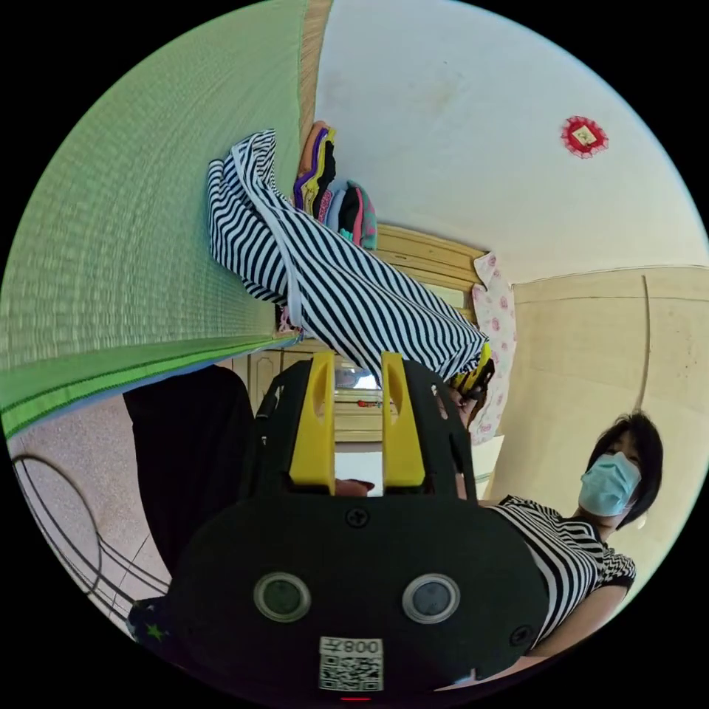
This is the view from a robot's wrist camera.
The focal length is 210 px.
### Estimate the distance that separates pixel (509, 294) and pixel (513, 482). Measure in metres. Number only.
2.67

### What's the range from the camera to pixel (526, 465)? Measure in metres. Number only.
2.13

### What's the range from the camera to pixel (509, 294)? Measure in metres. Number only.
1.79

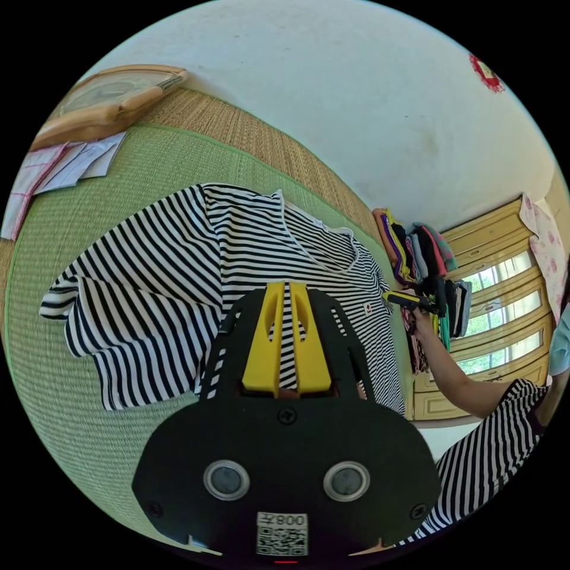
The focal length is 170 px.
### Estimate the distance that separates pixel (227, 236) and pixel (342, 208). Measure in metres. Number only.
0.48

### What's the range from the camera to pixel (342, 208)? Measure in metres. Number only.
0.53

### What's the range from the camera to pixel (219, 180)? Measure in metres. Number only.
0.21

